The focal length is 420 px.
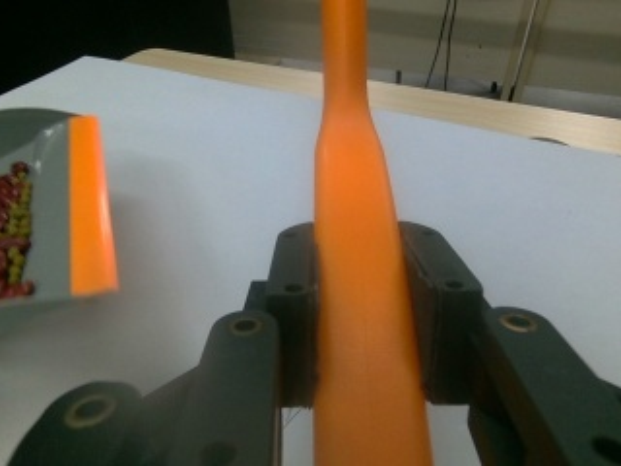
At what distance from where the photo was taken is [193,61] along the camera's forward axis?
0.563 m

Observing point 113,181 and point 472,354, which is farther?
point 113,181

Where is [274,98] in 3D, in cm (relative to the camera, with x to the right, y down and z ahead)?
(-3.5, -13.3, 41.6)

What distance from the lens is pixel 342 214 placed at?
10.3 centimetres

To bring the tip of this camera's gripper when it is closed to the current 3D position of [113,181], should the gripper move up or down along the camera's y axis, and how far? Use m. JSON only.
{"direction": "up", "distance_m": 0.046}

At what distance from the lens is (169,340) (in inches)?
8.59

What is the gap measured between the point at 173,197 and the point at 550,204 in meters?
0.260

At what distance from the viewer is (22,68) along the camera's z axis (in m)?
0.952

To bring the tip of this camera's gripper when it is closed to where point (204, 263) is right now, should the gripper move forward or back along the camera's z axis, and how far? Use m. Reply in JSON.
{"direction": "forward", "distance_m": 0.145}

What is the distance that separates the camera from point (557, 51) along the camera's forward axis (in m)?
1.226

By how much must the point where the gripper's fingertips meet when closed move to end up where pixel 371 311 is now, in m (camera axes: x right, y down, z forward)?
(0.002, 0.009, -0.028)

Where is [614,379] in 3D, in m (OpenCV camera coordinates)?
(0.137, 0.066, 0.186)

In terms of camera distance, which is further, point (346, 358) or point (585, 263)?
point (585, 263)

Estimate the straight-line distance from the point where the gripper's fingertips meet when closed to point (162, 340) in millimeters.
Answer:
146

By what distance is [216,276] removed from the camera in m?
0.248

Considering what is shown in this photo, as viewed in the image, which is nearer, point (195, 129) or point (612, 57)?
point (195, 129)

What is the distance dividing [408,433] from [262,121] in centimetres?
34.6

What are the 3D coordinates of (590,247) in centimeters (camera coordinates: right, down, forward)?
(16.6, 0.9, 24.5)

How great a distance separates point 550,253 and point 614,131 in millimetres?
209

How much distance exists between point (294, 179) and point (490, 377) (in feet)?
0.848

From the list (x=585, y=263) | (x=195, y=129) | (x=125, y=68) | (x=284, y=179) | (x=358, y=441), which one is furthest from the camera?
(x=125, y=68)

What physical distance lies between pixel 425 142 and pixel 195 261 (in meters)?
0.203

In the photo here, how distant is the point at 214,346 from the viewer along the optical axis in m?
0.066

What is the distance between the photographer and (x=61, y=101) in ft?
1.470

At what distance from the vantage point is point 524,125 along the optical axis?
387mm

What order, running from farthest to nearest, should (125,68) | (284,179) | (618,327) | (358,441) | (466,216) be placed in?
(125,68)
(284,179)
(466,216)
(618,327)
(358,441)

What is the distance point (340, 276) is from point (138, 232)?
22.7 cm
